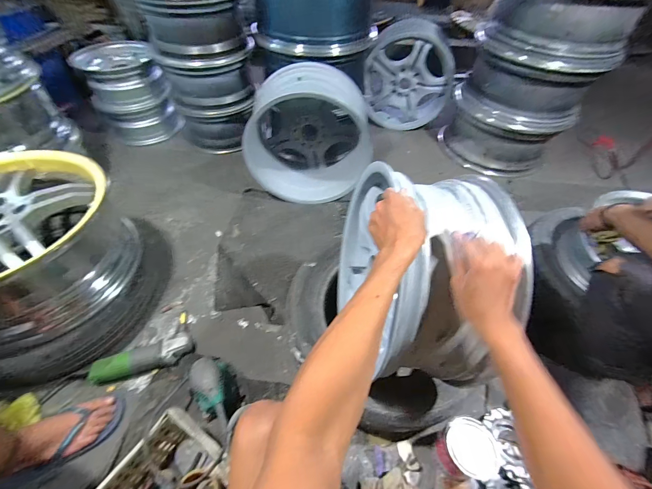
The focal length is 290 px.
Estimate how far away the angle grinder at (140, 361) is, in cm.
81.3
